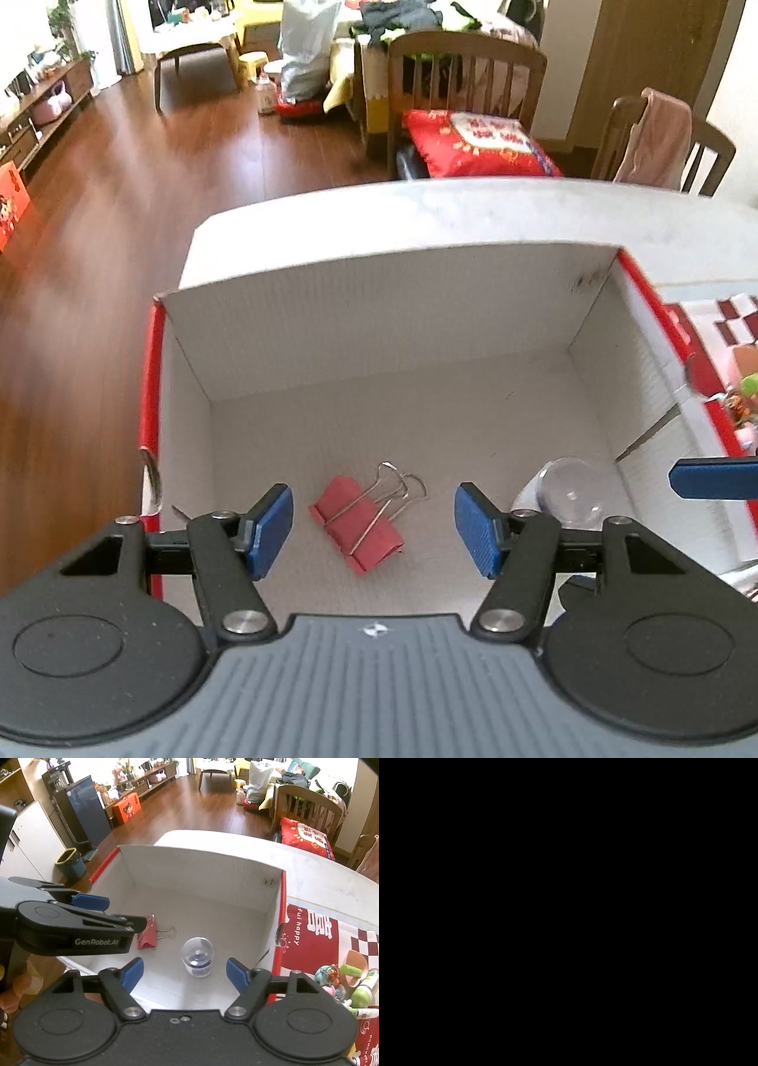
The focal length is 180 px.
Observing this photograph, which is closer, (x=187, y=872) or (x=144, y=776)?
(x=187, y=872)

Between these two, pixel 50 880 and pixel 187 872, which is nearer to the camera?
pixel 187 872

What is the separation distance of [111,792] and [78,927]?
2.661 meters

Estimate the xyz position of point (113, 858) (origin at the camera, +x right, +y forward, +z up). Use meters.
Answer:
(-0.127, 0.277, 0.107)

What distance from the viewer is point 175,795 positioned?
2.478 m

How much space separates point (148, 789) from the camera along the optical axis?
7.975 ft

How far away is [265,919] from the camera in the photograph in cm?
28.3

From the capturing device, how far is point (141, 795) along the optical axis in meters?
2.305

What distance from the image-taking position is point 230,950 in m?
0.271

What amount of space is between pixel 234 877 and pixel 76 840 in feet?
7.140

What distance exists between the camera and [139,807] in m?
2.240

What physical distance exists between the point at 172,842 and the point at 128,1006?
0.458 meters

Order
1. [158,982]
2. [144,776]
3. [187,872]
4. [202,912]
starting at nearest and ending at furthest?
[158,982] < [187,872] < [202,912] < [144,776]

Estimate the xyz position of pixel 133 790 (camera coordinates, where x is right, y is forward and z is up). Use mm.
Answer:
(-823, 2106, 2013)

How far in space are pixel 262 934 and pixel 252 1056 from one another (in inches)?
10.40

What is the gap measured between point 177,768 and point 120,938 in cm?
468.1

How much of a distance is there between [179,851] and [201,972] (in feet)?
0.591

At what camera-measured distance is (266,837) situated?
5.215ft

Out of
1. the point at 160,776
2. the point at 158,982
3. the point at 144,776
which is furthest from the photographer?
the point at 160,776

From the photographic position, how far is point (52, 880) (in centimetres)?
140.9

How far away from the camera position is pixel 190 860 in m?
0.264

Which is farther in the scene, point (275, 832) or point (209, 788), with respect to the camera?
point (209, 788)

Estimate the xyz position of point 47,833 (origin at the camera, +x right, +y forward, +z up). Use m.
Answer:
(-1.353, 1.156, 0.845)
